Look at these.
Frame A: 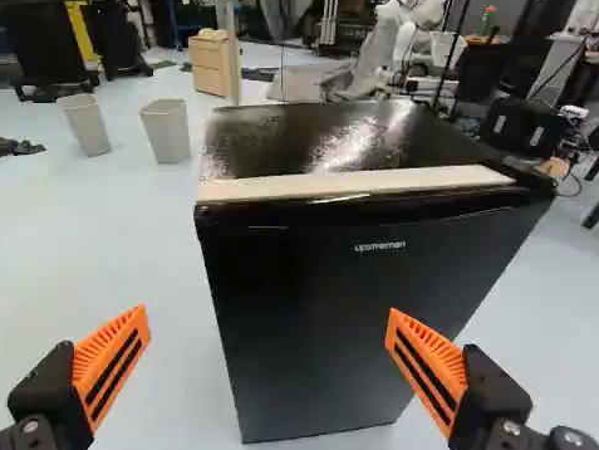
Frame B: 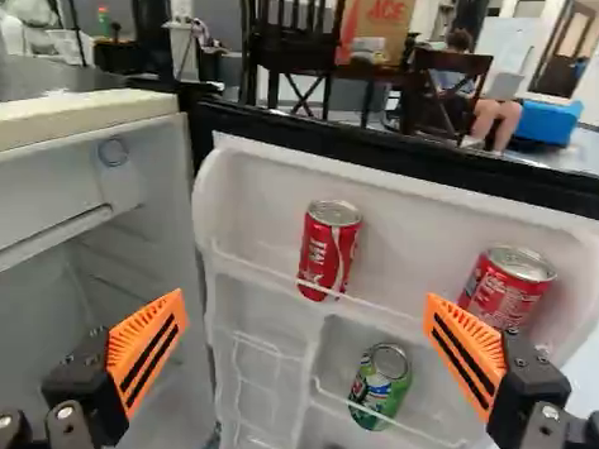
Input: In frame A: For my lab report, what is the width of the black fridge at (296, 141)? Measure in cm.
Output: 46.9 centimetres
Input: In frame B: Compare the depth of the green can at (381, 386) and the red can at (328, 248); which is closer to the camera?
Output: the red can
